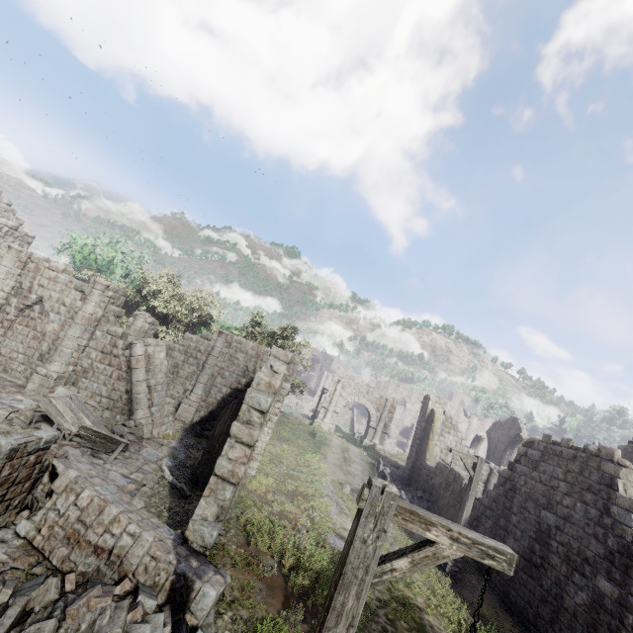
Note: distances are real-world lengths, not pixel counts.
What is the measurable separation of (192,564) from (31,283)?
16548 millimetres

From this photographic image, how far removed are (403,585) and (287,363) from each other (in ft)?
27.2

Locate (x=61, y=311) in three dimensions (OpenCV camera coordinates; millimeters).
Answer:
(-12825, -274, 15938)

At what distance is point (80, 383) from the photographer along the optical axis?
50.8ft

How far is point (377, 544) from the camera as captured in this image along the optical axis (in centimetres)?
305

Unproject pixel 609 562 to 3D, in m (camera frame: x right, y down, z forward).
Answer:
(8.87, 7.44, 9.58)

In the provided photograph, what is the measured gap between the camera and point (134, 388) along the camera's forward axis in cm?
1512

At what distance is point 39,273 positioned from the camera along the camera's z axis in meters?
16.2

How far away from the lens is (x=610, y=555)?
9617mm

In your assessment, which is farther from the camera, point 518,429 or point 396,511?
point 518,429

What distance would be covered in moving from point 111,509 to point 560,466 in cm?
1512

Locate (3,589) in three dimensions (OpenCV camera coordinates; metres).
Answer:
(-5.39, 4.71, 5.45)

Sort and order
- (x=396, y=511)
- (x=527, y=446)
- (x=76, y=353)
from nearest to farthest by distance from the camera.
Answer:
1. (x=396, y=511)
2. (x=527, y=446)
3. (x=76, y=353)

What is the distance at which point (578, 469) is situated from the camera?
1165 centimetres

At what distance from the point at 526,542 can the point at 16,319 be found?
83.0ft

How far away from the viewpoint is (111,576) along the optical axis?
6.31 meters

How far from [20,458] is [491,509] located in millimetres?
17859

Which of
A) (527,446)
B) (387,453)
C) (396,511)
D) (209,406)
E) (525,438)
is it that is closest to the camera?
(396,511)

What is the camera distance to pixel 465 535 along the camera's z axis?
10.1ft

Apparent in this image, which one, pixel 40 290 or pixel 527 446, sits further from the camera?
pixel 40 290

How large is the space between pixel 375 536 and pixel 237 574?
7456 millimetres

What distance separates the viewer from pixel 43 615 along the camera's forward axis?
16.7 ft

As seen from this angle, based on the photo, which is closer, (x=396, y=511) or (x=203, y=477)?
(x=396, y=511)
